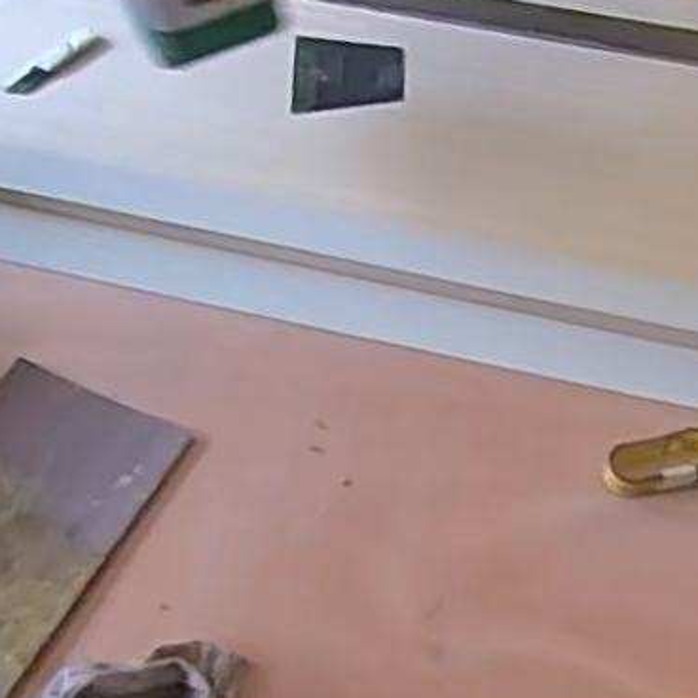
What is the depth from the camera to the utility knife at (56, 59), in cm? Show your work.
Edges: (5, 93), (101, 35)
Real span across the line of sight ≈ 9.9 cm
Apparent span = √((101 − 5)² + (93 − 35)²) = 112 px
Focal length ≈ 1110 px
Distance from the camera = focal length × real span / apparent span = 1110 × 9.9 / 112 = 98.1 cm
